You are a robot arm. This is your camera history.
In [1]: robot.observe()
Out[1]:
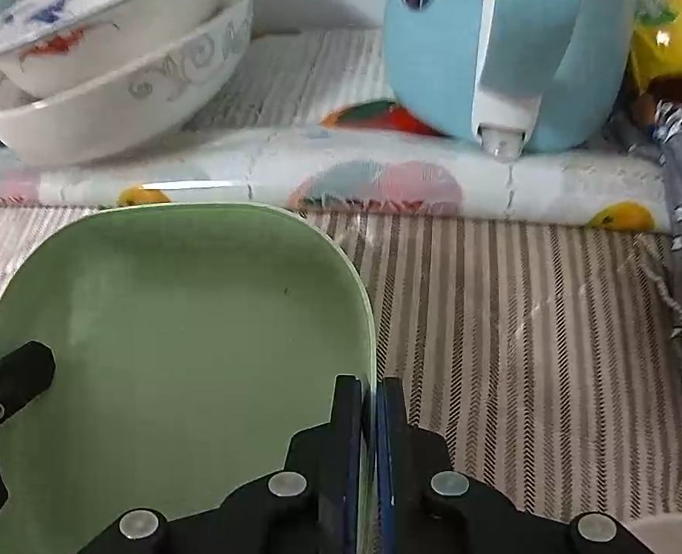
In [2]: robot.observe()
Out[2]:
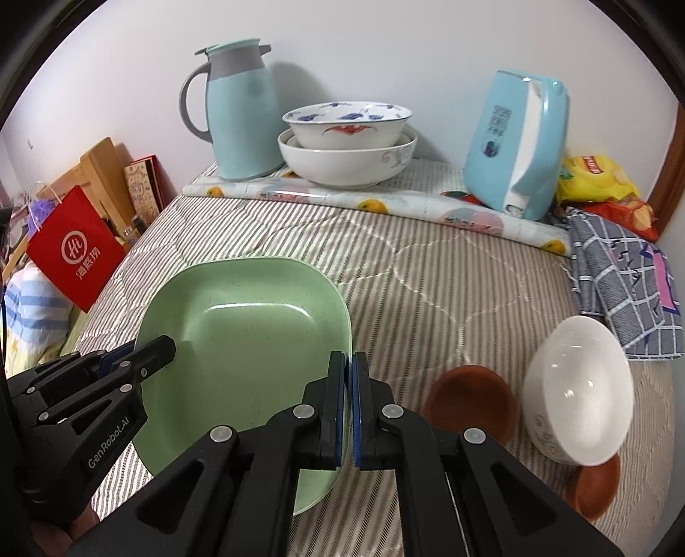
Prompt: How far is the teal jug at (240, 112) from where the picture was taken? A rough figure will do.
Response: 30 cm.

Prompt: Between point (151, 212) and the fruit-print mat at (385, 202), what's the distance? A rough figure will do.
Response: 74 cm.

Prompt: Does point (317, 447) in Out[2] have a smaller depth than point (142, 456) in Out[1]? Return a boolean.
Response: True

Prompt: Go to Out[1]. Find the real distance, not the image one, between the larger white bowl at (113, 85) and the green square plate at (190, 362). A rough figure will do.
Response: 14 cm.

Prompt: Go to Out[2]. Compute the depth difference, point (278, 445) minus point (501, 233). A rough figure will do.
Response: -22 cm.

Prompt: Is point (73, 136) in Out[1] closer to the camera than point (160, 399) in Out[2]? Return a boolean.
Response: False

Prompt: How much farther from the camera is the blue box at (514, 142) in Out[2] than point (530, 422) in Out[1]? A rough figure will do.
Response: 6 cm.

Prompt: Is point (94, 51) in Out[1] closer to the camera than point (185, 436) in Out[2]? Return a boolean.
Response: False

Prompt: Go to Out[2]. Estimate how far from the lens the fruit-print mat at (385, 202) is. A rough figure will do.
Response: 30 cm.

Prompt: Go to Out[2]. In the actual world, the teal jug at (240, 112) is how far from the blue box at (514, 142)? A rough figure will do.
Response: 37 cm.

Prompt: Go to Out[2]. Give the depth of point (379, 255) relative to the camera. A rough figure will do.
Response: 28 cm.

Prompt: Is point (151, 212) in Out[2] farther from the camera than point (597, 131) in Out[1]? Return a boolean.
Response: True

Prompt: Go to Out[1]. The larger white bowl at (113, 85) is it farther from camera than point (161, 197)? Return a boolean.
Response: False

